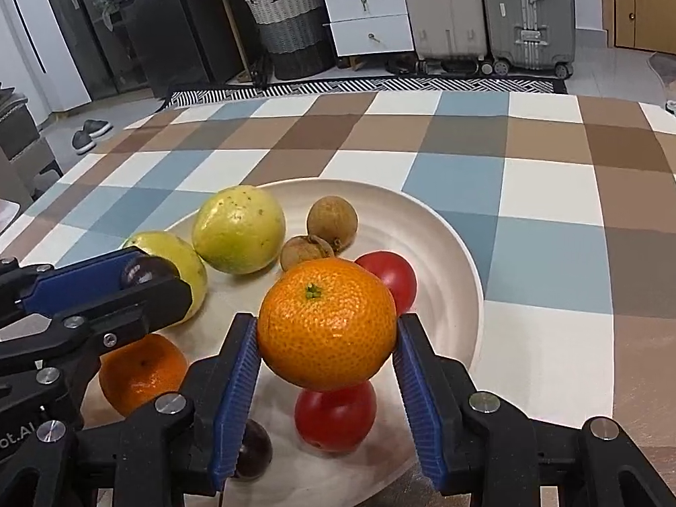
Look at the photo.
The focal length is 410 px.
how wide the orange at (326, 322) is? 3.9 cm
